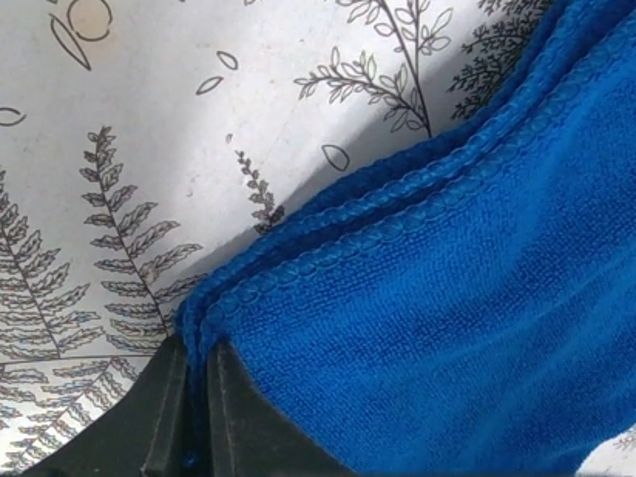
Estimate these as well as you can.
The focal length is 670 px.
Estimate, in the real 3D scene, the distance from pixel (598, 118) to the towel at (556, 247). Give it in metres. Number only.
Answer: 0.033
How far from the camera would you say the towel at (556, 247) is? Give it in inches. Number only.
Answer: 6.9
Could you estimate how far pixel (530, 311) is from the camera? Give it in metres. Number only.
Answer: 0.179
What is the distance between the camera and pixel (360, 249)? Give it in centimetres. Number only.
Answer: 14.3
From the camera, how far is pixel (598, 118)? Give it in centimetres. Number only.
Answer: 16.3
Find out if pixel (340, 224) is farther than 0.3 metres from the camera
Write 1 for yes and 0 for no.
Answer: 0
